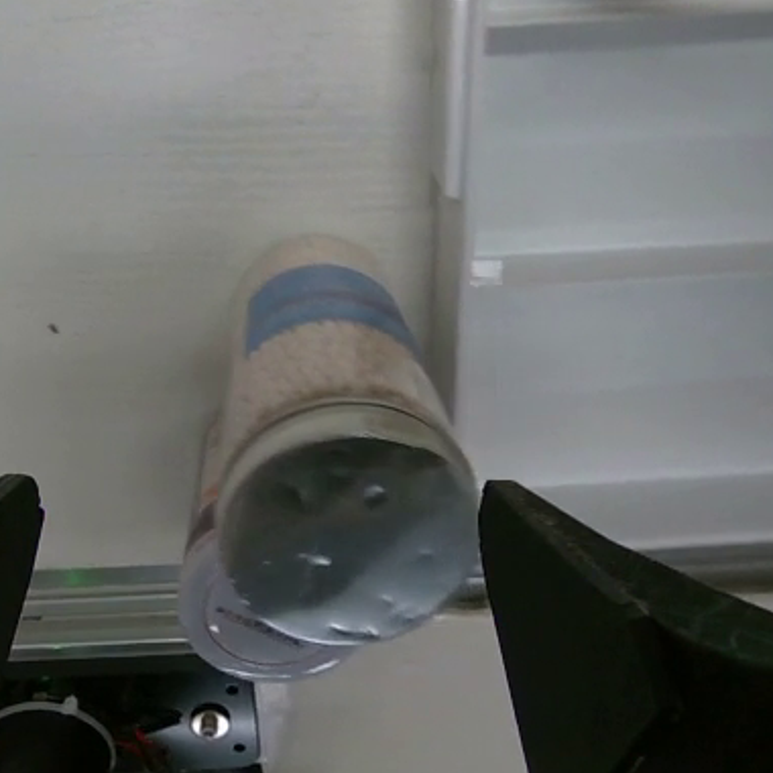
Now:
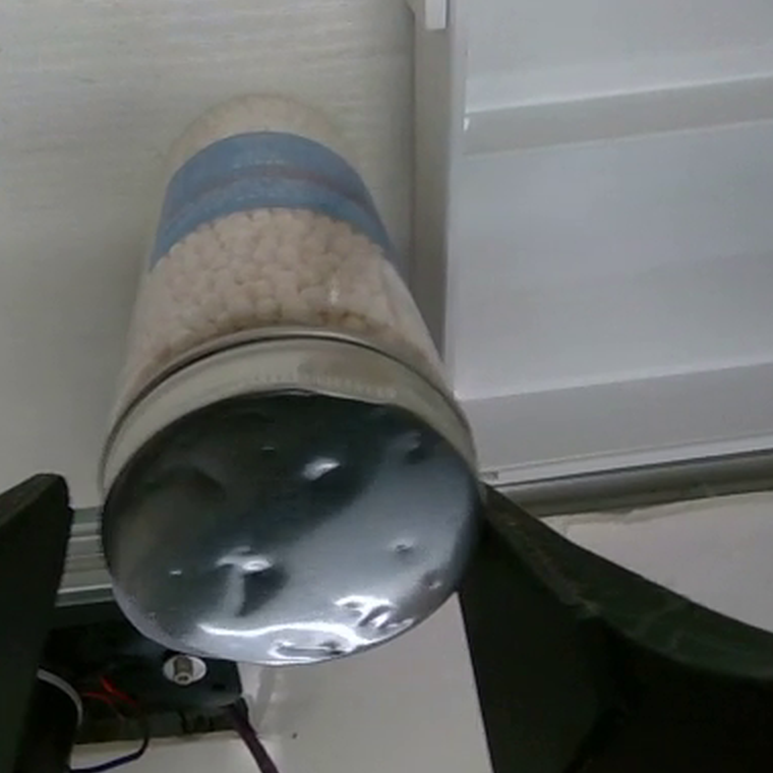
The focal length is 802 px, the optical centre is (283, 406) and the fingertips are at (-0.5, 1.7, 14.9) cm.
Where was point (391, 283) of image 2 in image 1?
[420, 377]
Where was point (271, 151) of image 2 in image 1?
[331, 279]
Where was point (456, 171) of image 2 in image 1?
[466, 303]
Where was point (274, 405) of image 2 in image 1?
[346, 444]
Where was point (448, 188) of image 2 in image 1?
[459, 316]
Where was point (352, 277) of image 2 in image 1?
[394, 369]
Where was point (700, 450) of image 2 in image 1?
[677, 543]
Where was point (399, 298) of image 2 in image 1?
[426, 388]
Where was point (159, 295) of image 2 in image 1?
[257, 376]
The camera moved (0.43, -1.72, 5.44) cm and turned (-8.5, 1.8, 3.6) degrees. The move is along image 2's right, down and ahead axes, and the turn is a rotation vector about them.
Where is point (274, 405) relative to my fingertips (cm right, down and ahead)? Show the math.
Match in image 1: (346, 444)
Lens distortion: small
Without the rotation = (346, 444) rotated by (8.5, -1.8, -3.6) degrees = (319, 322)
Disparity in y = 322 - 405 = -83 px
Pixels from centre = 322 - 406 = -84 px
Depth = (focal length * move down - pixels from centre * move ahead) / disparity = (802 * (-1.72) - (-84) * 5.44) / (-83) = (-1379.44 - (-456.96)) / (-83) = -922.48 / (-83) = 11.1 cm
Right of the camera = (x - centre x) * depth / focal length = (274 - 283) * 11.1 / 802 = -0.1 cm
Down from the camera = (y - centre y) * depth / focal length = (405 - 406) * 11.1 / 802 = 0.0 cm
Offset = (right, down, depth) - fingertips = (-0.1, 0.0, 11.1) - (-0.5, 1.7, 14.9) = (0.4, -1.7, -3.8) cm
If I closed now, would that point be between the fingertips? no
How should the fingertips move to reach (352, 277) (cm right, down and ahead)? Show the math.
Match in image 1: (394, 369)
Lens distortion: small
Without the rotation = (394, 369) rotated by (8.5, -1.8, -3.6) degrees = (364, 242)
Disparity in y = 242 - 277 = -35 px
Pixels from centre = 242 - 406 = -164 px
Depth = (focal length * move down - pixels from centre * move ahead) / disparity = (802 * (-1.72) - (-164) * 5.44) / (-35) = (-1379.44 - (-892.16)) / (-35) = -487.28 / (-35) = 13.9 cm
Right of the camera = (x - centre x) * depth / focal length = (352 - 283) * 13.9 / 802 = 1.2 cm
Down from the camera = (y - centre y) * depth / focal length = (277 - 406) * 13.9 / 802 = -2.2 cm
Offset = (right, down, depth) - fingertips = (1.2, -2.2, 13.9) - (-0.5, 1.7, 14.9) = (1.7, -3.9, -1.0) cm
If I closed now, would that point be between the fingertips? no
